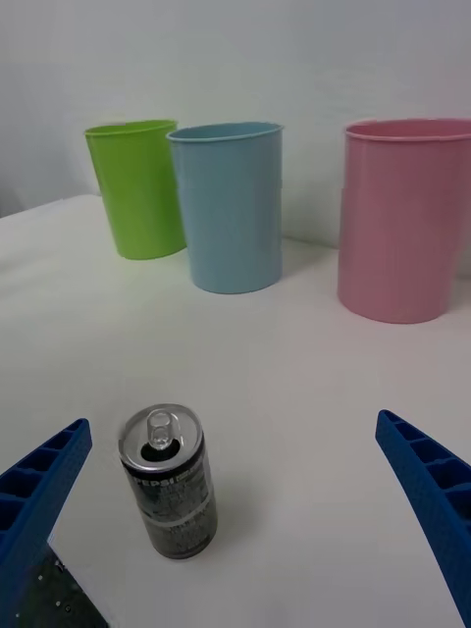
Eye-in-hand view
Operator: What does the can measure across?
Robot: 51 mm
